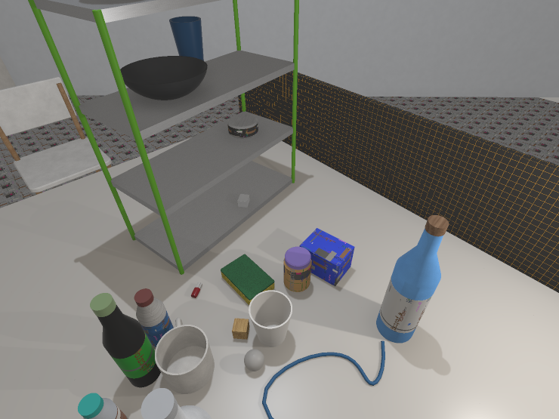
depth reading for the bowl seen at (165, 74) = 729 mm
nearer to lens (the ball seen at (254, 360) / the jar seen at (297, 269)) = The ball
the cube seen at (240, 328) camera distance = 659 mm
